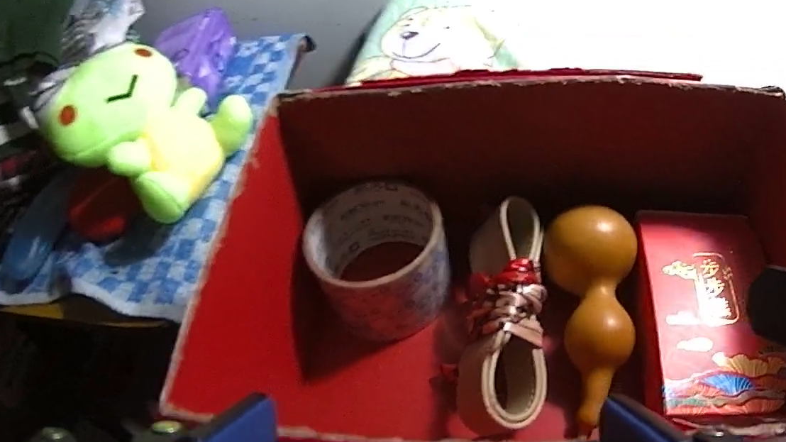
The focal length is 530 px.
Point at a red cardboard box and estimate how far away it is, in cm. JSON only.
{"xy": [361, 409], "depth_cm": 29.7}
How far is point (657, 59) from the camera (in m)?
0.473
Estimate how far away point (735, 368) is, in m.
0.238
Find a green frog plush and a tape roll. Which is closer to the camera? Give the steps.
Green frog plush: pixel (125, 114), depth ≈ 36.9 cm
Tape roll: pixel (392, 306), depth ≈ 29.1 cm
Comparison: 29.1 < 36.9
Closer: tape roll
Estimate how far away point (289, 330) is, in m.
0.297
